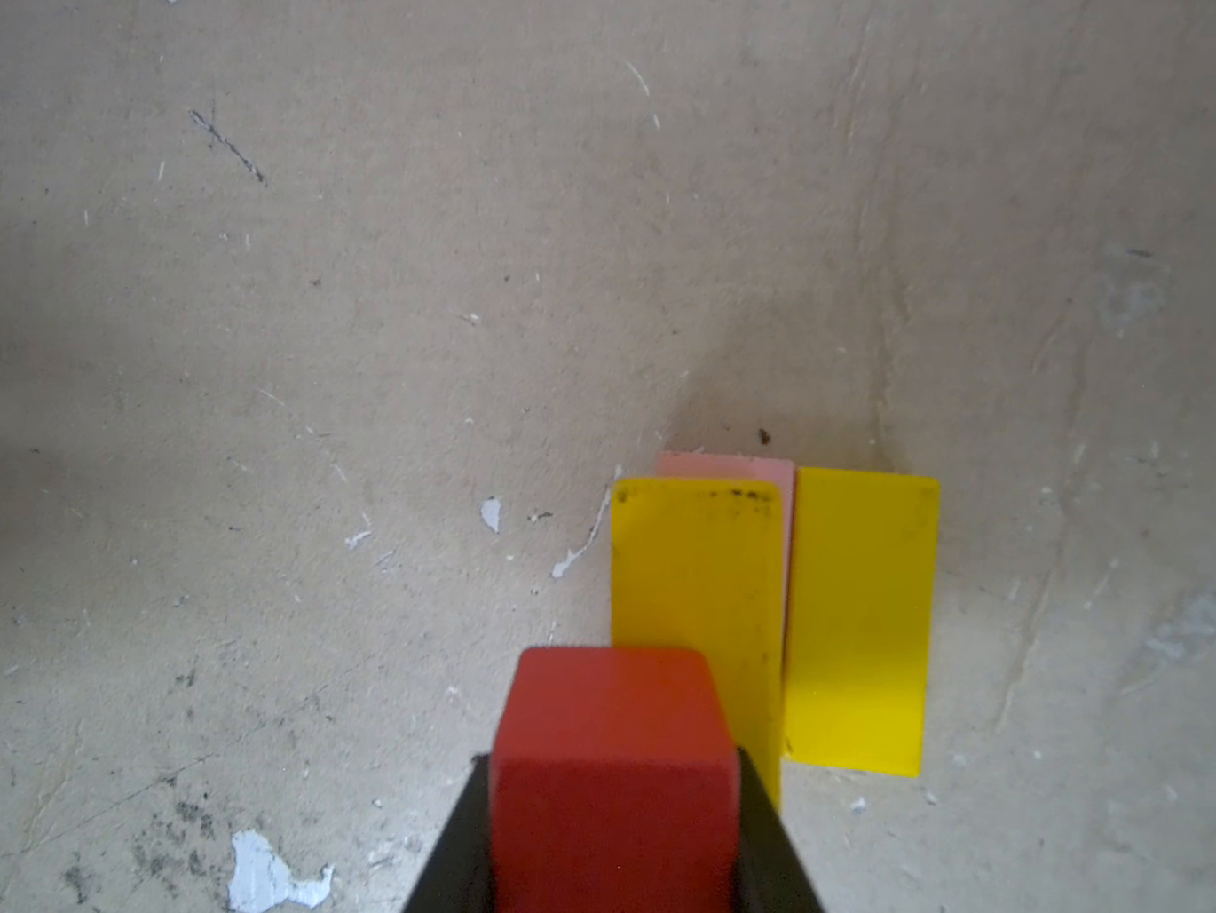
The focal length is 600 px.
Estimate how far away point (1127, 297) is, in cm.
13.1
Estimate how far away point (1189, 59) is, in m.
0.130
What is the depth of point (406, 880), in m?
0.154
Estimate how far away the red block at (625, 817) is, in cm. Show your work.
True size ≈ 3.0 cm
Edges: (491, 817), (738, 817)
Size in pixels = 738 - 491 = 247 px
Distance from the camera = focal length * true size / size in pixels = 600 * 3.0 / 247 = 7.3 cm
